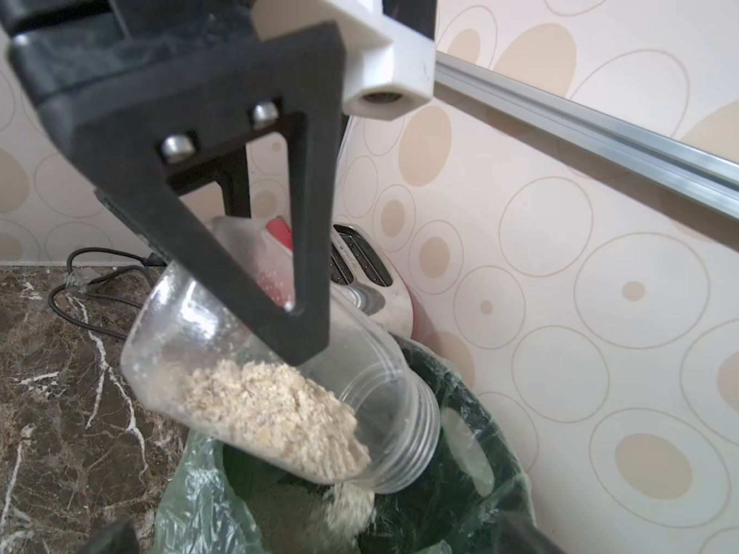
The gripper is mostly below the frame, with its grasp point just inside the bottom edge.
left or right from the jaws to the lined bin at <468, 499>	right
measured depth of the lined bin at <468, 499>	26.1 cm
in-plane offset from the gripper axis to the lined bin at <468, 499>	right by 10.7 cm, then down by 13.1 cm
